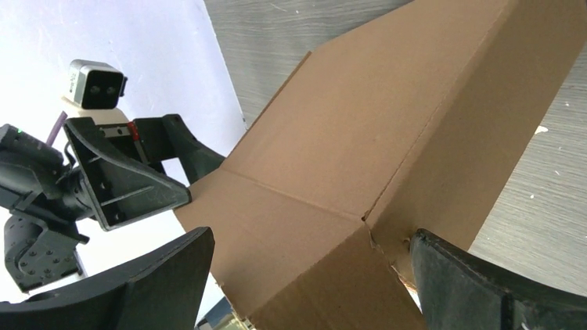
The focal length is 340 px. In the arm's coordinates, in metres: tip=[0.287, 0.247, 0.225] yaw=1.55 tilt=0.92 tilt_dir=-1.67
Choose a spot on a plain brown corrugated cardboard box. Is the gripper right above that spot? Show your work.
Plain brown corrugated cardboard box: pixel (376, 156)
Spot straight below the gripper: (308, 232)
Gap right in the picture ≈ -0.004 m
Gap up in the picture ≈ 0.020 m
Picture right, in the arm's axes = (cos(yaw), sin(yaw)) = (cos(1.55), sin(1.55)) = (0.021, 1.000)
Picture up, in the arm's axes = (-sin(yaw), cos(yaw)) = (-1.000, 0.021)
Move = gap right · picture right + gap up · picture up = -0.004 · (0.021, 1.000) + 0.020 · (-1.000, 0.021) = (-0.020, -0.004) m
Target = tip + move = (0.287, 0.247) + (-0.020, -0.004) = (0.267, 0.243) m
Distance to move = √((-0.020)² + (-0.004)²) = 0.02040 m
Lined up (within 0.02 m)? 0.02040 ≥ 0.02, so no
